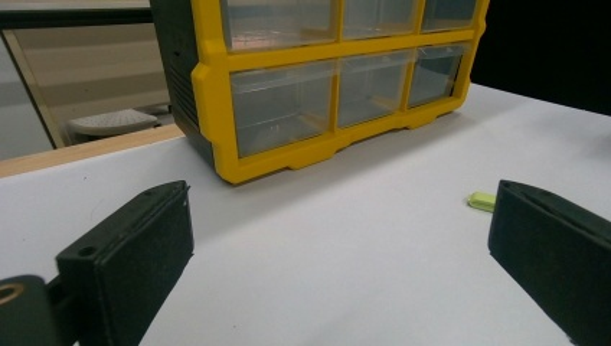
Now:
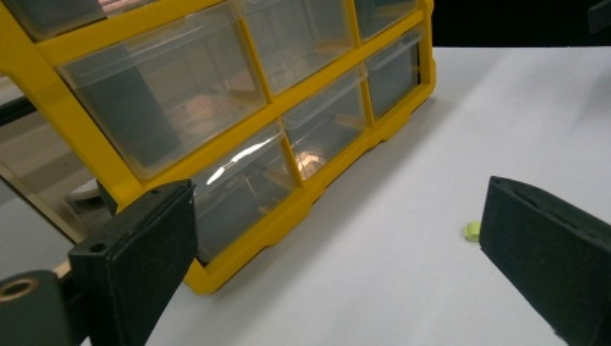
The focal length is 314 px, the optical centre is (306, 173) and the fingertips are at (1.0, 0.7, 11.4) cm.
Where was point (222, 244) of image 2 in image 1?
[255, 149]
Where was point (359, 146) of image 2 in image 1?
[387, 122]
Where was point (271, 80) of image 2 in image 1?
[345, 24]
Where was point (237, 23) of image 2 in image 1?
out of view
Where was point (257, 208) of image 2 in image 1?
[288, 136]
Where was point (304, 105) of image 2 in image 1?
[362, 58]
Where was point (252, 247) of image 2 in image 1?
[279, 161]
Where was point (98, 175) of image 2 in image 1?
[199, 21]
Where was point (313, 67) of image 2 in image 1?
[378, 32]
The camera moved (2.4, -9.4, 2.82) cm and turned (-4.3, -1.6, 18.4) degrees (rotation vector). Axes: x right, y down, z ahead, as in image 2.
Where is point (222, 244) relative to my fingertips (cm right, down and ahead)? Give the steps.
Same point in image 1: (255, 149)
Lens distortion: small
Without the rotation = (255, 149) rotated by (4.3, 1.6, -18.4) degrees = (255, 142)
Shift in y = 142 - 244 = -102 px
Pixels from centre = 142 - 173 = -31 px
Depth = (focal length * move down - pixels from centre * move ahead) / shift = (314 * (-9.4) - (-31) * 2.82) / (-102) = (-2951.6 - (-87.42)) / (-102) = -2864.18 / (-102) = 28.1 cm
Right of the camera = (x - centre x) * depth / focal length = (222 - 306) * 28.1 / 314 = -7.5 cm
Down from the camera = (y - centre y) * depth / focal length = (244 - 173) * 28.1 / 314 = 6.4 cm
Offset = (right, down, depth) - fingertips = (-7.5, 6.4, 28.1) - (1.0, 0.7, 11.4) = (-8.5, 5.7, 16.7) cm
Between the fingers? no
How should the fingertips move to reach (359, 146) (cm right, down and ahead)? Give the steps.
Same point in image 1: (387, 122)
Lens distortion: small
Without the rotation = (387, 122) rotated by (4.3, 1.6, -18.4) degrees = (373, 72)
Shift in y = 72 - 146 = -74 px
Pixels from centre = 72 - 173 = -101 px
Depth = (focal length * move down - pixels from centre * move ahead) / shift = (314 * (-9.4) - (-101) * 2.82) / (-74) = (-2951.6 - (-284.82)) / (-74) = -2666.78 / (-74) = 36.0 cm
Right of the camera = (x - centre x) * depth / focal length = (359 - 306) * 36.0 / 314 = 6.1 cm
Down from the camera = (y - centre y) * depth / focal length = (146 - 173) * 36.0 / 314 = -3.1 cm
Offset = (right, down, depth) - fingertips = (6.1, -3.1, 36.0) - (1.0, 0.7, 11.4) = (5.1, -3.8, 24.6) cm
Between the fingers? no
